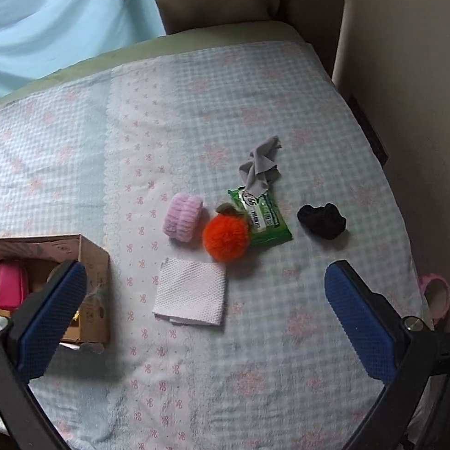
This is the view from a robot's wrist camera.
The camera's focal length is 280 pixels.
Query: For a viewer looking at a mirror reflection of this photo, which item sits on the left-hand side, the magenta pouch or the black scrunchie?
[1] the black scrunchie
[2] the magenta pouch
Result: [1]
Query: Which way in the image would the orange pompom need to slide to cover the black scrunchie, right or left?
[1] right
[2] left
Result: [1]
Query: Which way, right or left in the camera view, would the magenta pouch need to slide to close the horizontal gap with the orange pompom?
[1] right
[2] left
Result: [1]
